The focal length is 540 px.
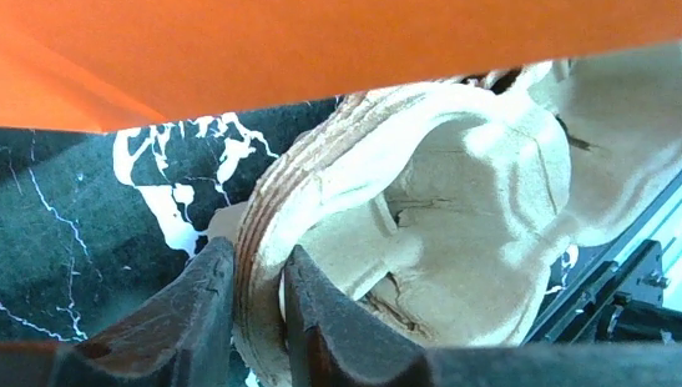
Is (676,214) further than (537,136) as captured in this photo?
Yes

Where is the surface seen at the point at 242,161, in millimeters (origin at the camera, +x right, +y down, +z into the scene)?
(-37, -12, 196)

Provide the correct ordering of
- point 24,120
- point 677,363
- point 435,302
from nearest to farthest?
point 677,363
point 24,120
point 435,302

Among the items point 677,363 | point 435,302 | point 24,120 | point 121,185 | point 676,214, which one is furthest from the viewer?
point 676,214

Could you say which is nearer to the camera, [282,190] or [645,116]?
[282,190]

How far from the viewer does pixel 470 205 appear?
0.184 m

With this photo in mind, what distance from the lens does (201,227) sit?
0.614ft

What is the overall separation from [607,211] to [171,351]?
0.160m

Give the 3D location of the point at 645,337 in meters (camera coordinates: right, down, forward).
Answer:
(0.214, 0.102, 0.414)

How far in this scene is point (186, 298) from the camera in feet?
0.323

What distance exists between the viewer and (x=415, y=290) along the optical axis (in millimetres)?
187

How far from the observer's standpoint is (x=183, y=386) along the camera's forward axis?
0.078 metres

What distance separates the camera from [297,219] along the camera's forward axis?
0.137 meters

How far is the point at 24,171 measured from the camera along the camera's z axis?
0.471 feet

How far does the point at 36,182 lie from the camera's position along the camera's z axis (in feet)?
0.480

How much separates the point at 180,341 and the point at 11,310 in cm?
9.7

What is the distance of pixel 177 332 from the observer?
83mm

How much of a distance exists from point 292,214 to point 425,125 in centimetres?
4.6

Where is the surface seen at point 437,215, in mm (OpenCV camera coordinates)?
(32, 7, 189)

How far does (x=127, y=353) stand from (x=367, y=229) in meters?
0.116

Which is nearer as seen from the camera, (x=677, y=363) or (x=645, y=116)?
(x=677, y=363)

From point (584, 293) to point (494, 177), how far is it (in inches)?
11.32
